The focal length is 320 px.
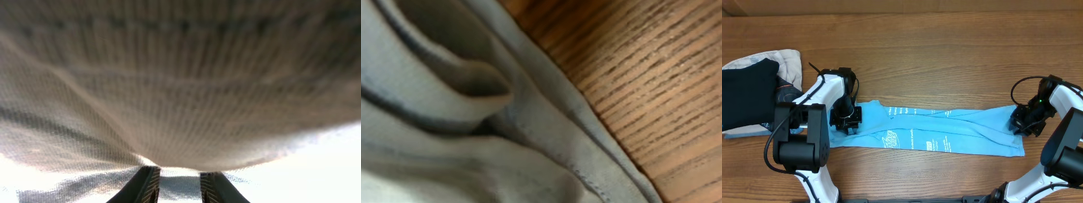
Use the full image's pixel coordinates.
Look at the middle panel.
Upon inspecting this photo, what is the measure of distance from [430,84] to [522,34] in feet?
0.07

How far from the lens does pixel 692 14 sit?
2.55 inches

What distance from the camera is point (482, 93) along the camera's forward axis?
7.2 cm

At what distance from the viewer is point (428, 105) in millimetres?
68

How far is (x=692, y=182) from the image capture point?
9.6 centimetres

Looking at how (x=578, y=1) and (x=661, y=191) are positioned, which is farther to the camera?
(x=661, y=191)

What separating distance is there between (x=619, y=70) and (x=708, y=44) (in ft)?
0.06

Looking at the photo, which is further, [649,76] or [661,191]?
[661,191]

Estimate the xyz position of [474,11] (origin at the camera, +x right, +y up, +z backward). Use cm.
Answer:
(-1.3, 1.8, -6.2)

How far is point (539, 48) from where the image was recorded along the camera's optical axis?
6.9 centimetres

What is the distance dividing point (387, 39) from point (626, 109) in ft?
0.18

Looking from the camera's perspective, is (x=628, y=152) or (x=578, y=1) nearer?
(x=578, y=1)

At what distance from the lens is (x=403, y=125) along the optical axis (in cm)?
7.0

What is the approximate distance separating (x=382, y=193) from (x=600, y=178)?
6.3cm

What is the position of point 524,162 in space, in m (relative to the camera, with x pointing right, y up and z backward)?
(-0.005, -0.016, -0.084)

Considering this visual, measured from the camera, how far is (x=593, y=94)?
0.08 meters

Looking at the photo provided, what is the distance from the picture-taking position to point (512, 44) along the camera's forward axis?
67mm
